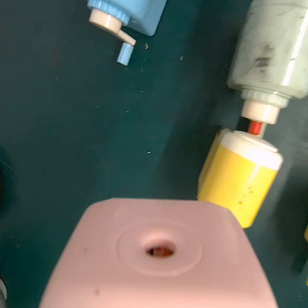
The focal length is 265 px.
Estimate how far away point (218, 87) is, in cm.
26.6
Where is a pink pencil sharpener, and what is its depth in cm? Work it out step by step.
Location: (159, 291)
Opposite edges: (42, 297), (274, 297)
Apparent size = 274 - 42 = 232 px
Actual size ≈ 5.6 cm
Distance = focal length * actual size / apparent size = 265 * 5.6 / 232 = 6.4 cm
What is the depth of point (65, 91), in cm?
29.6
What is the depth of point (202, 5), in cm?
25.8
